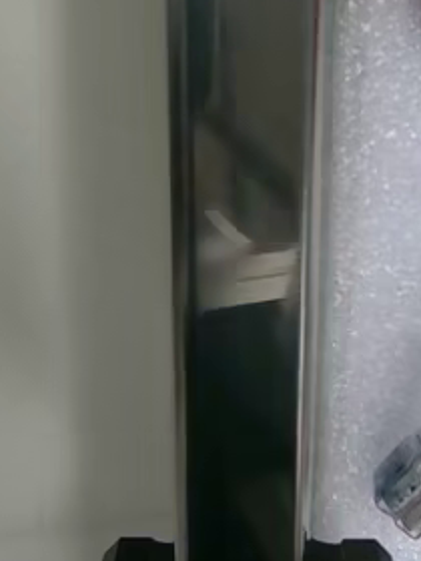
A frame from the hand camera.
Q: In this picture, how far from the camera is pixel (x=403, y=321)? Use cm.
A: 12.0
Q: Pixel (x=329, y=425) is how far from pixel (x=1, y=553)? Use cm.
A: 5.5
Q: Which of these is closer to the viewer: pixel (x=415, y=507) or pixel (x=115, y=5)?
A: pixel (x=115, y=5)
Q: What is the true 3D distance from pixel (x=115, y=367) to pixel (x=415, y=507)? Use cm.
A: 5.3
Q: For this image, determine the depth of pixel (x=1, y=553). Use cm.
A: 13.2
